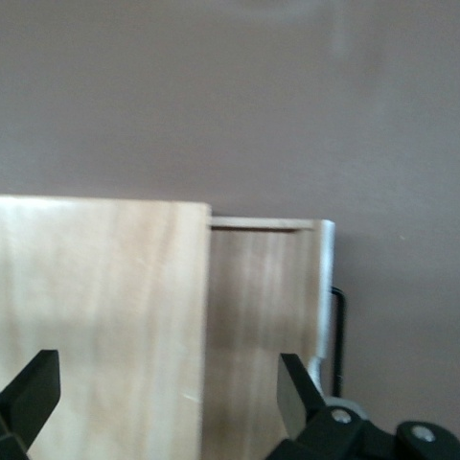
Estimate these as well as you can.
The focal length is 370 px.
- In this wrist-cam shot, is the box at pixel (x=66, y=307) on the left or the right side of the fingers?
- Left.
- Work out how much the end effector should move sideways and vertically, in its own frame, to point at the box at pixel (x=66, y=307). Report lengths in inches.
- Left 4.2 in, down 0.9 in.
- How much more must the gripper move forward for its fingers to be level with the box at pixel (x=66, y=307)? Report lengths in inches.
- Roughly 7.1 in.
